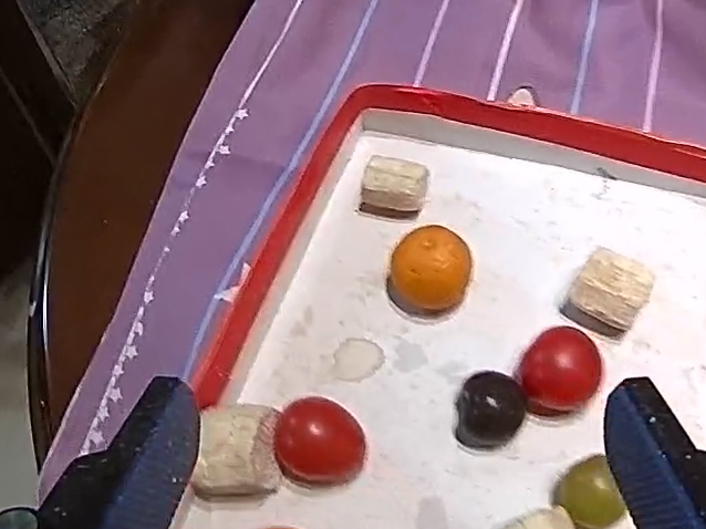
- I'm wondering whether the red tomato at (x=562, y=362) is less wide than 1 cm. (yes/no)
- no
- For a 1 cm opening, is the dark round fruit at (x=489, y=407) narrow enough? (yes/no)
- no
